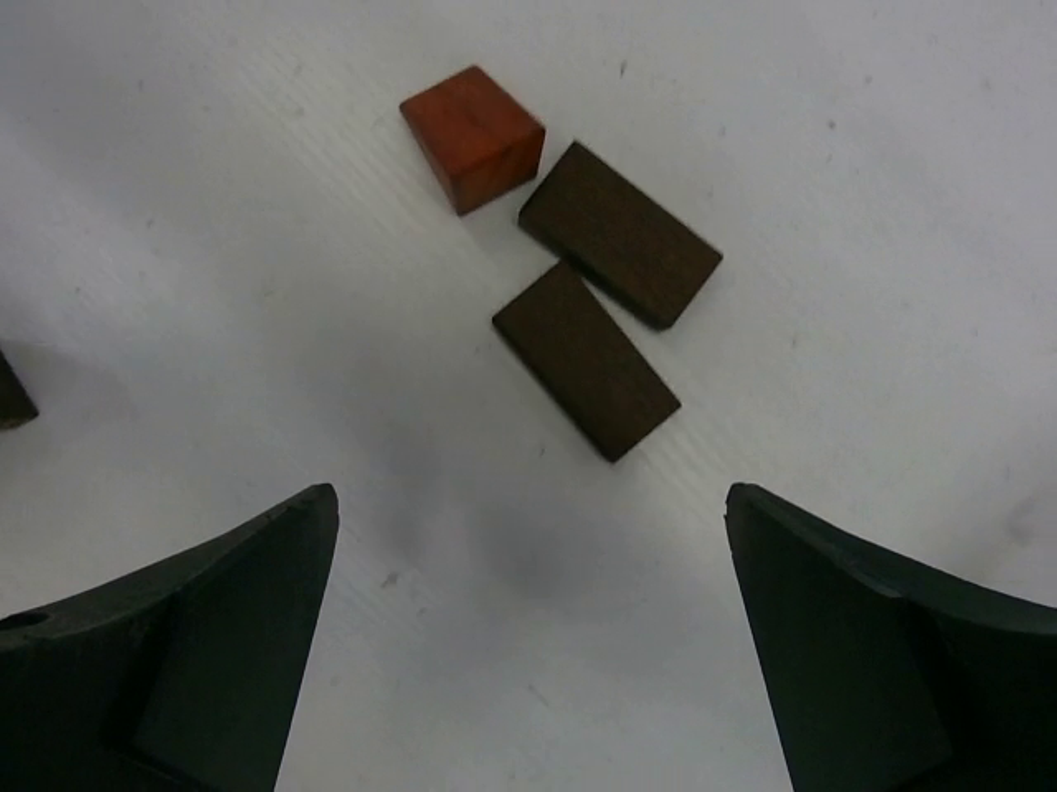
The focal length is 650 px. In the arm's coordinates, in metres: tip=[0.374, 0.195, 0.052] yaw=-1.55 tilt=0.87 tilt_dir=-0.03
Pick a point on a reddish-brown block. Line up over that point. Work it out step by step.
Reddish-brown block: pixel (479, 139)
Spot straight below the gripper: (525, 460)
Offset right in the image ≈ -0.014 m
Offset up in the image ≈ 0.091 m
Image right, in the arm's axes = (cos(yaw), sin(yaw)) = (cos(-1.55), sin(-1.55)) = (0.021, -1.000)
Image up, in the arm's axes = (-sin(yaw), cos(yaw)) = (1.000, 0.021)
Move = offset right · image right + offset up · image up = -0.014 · (0.021, -1.000) + 0.091 · (1.000, 0.021) = (0.091, 0.016) m
Target = tip + move = (0.374, 0.195) + (0.091, 0.016) = (0.465, 0.211) m
Distance to move = √(0.091² + 0.016²) = 0.092 m
Lined up to begin with (within 0.02 m)? 0.092 ≥ 0.02, so no
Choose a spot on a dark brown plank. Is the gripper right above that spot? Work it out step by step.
Dark brown plank: pixel (17, 405)
Spot straight below the gripper: (525, 460)
Offset right in the image ≈ -0.157 m
Offset up in the image ≈ 0.018 m
Image right, in the arm's axes = (cos(yaw), sin(yaw)) = (cos(-1.55), sin(-1.55)) = (0.021, -1.000)
Image up, in the arm's axes = (-sin(yaw), cos(yaw)) = (1.000, 0.021)
Move = offset right · image right + offset up · image up = -0.157 · (0.021, -1.000) + 0.018 · (1.000, 0.021) = (0.015, 0.157) m
Target = tip + move = (0.374, 0.195) + (0.015, 0.157) = (0.389, 0.352) m
Distance to move = √(0.015² + 0.157²) = 0.158 m
Lined up (within 0.02 m)? 0.158 ≥ 0.02, so no
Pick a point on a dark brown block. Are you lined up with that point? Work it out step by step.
Dark brown block: pixel (585, 213)
Spot straight below the gripper: (525, 460)
Offset right in the image ≈ 0.018 m
Offset up in the image ≈ 0.077 m
Image right, in the arm's axes = (cos(yaw), sin(yaw)) = (cos(-1.55), sin(-1.55)) = (0.021, -1.000)
Image up, in the arm's axes = (-sin(yaw), cos(yaw)) = (1.000, 0.021)
Move = offset right · image right + offset up · image up = 0.018 · (0.021, -1.000) + 0.077 · (1.000, 0.021) = (0.077, -0.016) m
Target = tip + move = (0.374, 0.195) + (0.077, -0.016) = (0.451, 0.179) m
Distance to move = √(0.077² + (-0.016)²) = 0.079 m
Lined up (within 0.02 m)? 0.079 ≥ 0.02, so no
